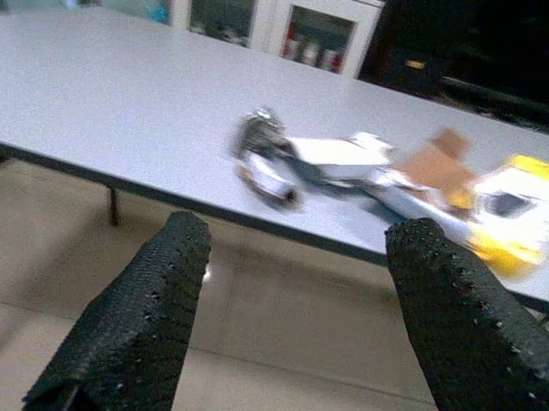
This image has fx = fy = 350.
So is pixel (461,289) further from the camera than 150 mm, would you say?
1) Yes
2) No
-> 2)
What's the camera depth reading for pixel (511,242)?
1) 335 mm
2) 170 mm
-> 1)
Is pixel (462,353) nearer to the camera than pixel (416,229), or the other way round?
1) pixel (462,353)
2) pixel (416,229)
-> 1)
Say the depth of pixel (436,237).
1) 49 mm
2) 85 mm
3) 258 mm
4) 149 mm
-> 2)
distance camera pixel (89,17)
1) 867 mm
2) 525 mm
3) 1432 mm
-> 1)
